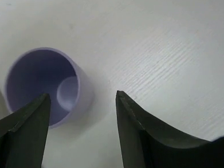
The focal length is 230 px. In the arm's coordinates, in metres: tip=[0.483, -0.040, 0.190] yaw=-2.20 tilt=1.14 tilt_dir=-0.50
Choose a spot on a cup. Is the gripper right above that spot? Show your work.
Cup: pixel (46, 84)
Spot straight below the gripper: (118, 110)
Gap right in the picture ≈ -0.087 m
Gap up in the picture ≈ 0.033 m
Picture right, in the arm's axes = (cos(yaw), sin(yaw)) = (cos(-2.20), sin(-2.20)) = (-0.589, -0.808)
Picture up, in the arm's axes = (-sin(yaw), cos(yaw)) = (0.808, -0.589)
Move = gap right × picture right + gap up × picture up = -0.087 × (-0.589, -0.808) + 0.033 × (0.808, -0.589) = (0.078, 0.051) m
Target = tip + move = (0.483, -0.040) + (0.078, 0.051) = (0.561, 0.011) m
Distance to move = √(0.078² + 0.051²) = 0.093 m
Lined up (within 0.02 m)? 0.093 ≥ 0.02, so no
